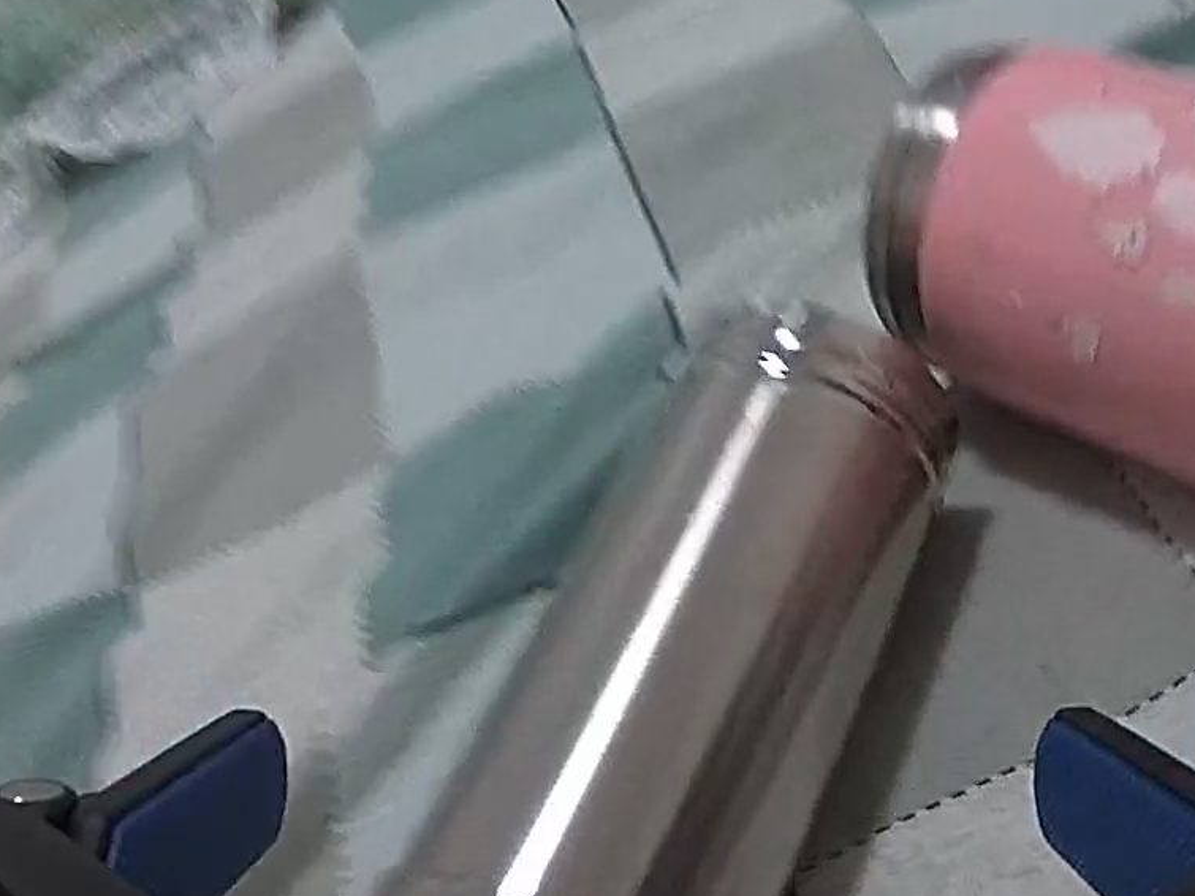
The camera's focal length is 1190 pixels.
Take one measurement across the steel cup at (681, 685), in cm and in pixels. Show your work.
Actual size ≈ 5.6 cm
Edges: (550, 608), (831, 773)
Size in the image = √((831 - 550)² + (773 - 608)²) = 326 px
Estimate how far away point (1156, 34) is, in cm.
33.5
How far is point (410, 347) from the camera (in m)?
0.365
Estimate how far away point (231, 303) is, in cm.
42.9
